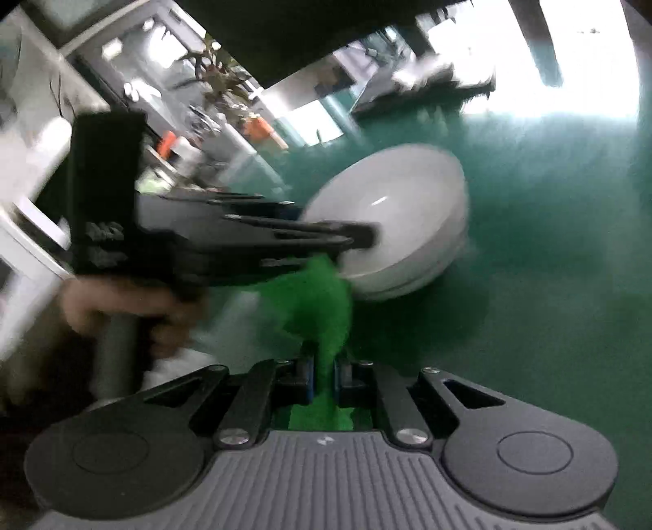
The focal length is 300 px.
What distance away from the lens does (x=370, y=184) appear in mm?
214

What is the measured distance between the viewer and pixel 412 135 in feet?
0.970

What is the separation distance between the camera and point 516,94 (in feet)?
0.765

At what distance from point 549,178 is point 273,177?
38.0 cm

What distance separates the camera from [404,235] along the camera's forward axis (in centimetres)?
19.1

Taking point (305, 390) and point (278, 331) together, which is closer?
point (305, 390)

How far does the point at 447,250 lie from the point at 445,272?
4.6 centimetres

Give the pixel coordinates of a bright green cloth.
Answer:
(322,302)

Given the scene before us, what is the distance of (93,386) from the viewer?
0.478 feet

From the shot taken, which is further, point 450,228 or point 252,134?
point 252,134

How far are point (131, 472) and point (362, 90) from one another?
58.2cm

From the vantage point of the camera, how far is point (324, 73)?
1626 millimetres

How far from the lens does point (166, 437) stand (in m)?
0.050

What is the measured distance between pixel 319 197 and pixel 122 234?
0.144 meters

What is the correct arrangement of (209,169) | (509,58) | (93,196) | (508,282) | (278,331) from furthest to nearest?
(209,169), (509,58), (278,331), (508,282), (93,196)

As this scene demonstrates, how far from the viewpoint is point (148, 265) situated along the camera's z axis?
11.9 cm

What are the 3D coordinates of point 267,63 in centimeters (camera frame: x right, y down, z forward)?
(-9.3, -35.6, 40.7)

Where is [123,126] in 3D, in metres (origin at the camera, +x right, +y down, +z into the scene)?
(-0.073, -0.055, 0.083)
